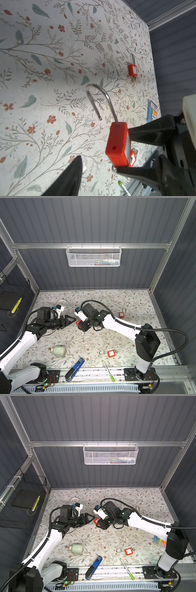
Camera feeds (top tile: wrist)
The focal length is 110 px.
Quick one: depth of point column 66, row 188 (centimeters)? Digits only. 7.3
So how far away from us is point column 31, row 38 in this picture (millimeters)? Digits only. 244
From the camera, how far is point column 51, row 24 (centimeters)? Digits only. 27.2
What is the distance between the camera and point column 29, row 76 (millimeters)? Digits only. 234
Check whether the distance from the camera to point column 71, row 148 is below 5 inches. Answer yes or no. No.
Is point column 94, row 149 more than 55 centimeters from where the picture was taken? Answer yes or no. No.
